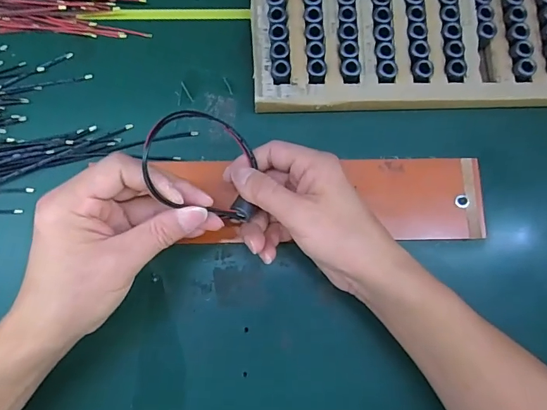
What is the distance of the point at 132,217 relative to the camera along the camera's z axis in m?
0.30

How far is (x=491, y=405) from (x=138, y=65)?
15.69 inches

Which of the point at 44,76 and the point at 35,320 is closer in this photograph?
the point at 35,320

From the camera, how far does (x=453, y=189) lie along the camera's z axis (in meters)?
0.38

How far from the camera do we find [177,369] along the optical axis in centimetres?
36.2

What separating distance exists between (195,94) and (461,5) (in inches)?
10.18

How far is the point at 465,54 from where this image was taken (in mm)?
371

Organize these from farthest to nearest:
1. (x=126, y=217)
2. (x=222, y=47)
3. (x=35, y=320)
1. (x=222, y=47)
2. (x=126, y=217)
3. (x=35, y=320)

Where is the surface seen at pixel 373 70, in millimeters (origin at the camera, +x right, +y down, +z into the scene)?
(89, -121, 370)

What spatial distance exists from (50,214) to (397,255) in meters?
0.23

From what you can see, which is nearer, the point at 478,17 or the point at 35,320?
the point at 35,320

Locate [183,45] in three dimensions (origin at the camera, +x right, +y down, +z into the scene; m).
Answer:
(-0.087, -0.154, 0.400)

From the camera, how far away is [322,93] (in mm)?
374

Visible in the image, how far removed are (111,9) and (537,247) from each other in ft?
1.50

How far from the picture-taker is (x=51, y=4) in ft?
1.30

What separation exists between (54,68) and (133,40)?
0.255 feet

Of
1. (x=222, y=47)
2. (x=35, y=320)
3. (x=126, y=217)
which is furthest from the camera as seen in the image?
(x=222, y=47)

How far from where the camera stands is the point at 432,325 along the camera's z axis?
0.29m

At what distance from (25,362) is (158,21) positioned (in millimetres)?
306

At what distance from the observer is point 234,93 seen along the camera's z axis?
0.40 m

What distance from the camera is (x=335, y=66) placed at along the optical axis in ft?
1.22

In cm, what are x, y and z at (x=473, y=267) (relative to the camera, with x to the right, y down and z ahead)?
(17.8, 5.5, 38.0)

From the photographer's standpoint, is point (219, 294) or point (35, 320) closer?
point (35, 320)
